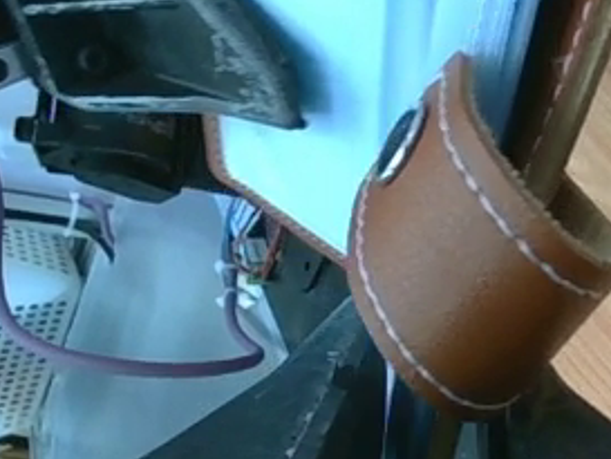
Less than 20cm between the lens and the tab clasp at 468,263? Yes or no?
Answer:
Yes
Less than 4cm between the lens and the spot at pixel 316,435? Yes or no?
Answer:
No
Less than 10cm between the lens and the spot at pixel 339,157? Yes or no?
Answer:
No
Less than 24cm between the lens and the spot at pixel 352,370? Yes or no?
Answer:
Yes
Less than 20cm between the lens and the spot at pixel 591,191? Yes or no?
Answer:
No
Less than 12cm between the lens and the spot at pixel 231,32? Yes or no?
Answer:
No
